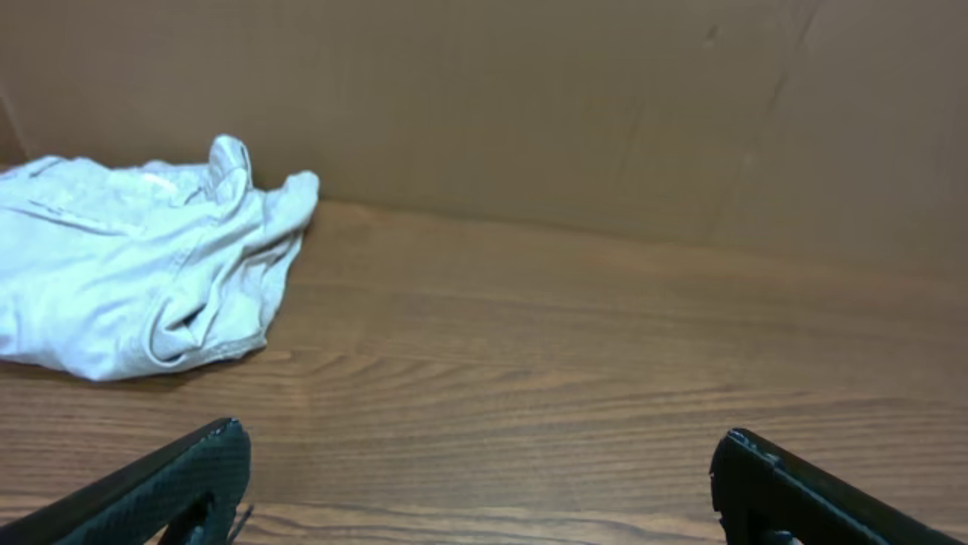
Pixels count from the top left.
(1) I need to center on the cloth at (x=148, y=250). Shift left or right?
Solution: left
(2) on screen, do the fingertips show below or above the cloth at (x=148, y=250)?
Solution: below
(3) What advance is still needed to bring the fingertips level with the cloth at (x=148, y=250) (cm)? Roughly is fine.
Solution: 27
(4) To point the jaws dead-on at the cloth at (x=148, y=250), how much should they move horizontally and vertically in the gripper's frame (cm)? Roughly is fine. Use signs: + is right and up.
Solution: [-26, -8]
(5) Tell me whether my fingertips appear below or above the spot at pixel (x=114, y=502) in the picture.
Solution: above
